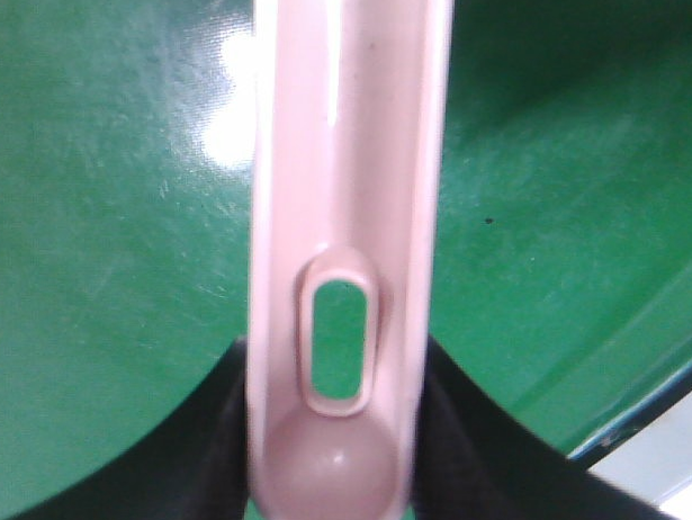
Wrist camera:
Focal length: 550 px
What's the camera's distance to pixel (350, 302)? 22.4 cm
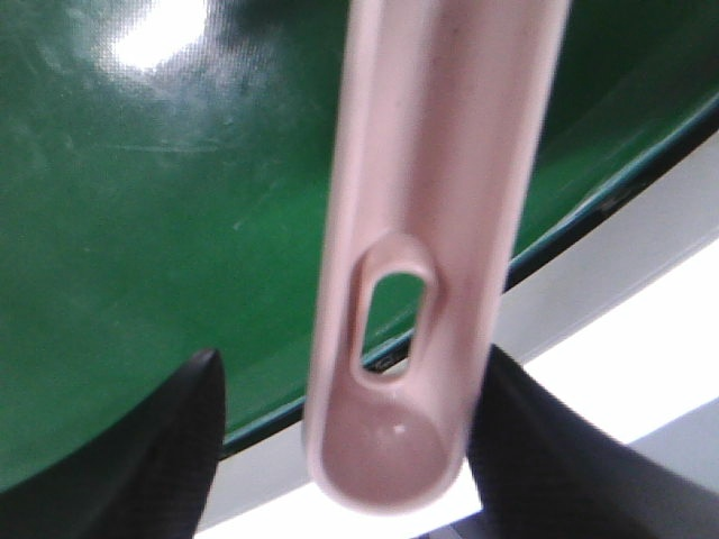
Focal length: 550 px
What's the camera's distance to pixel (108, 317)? 22.1 cm
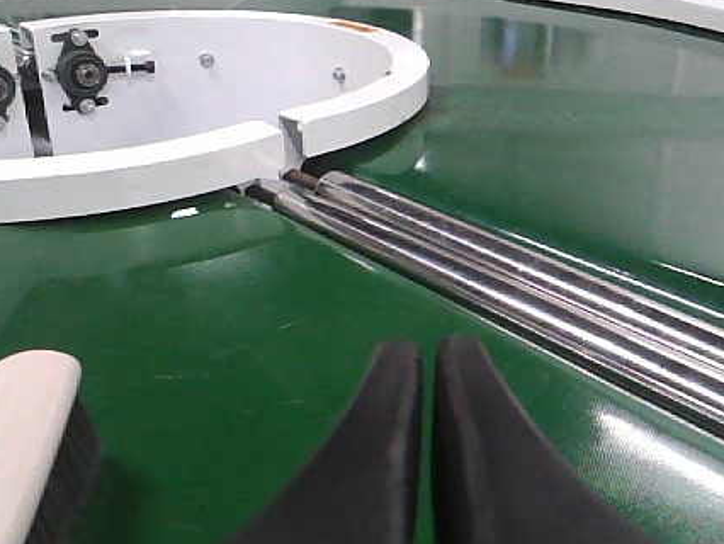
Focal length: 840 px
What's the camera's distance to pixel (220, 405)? 38.1 cm
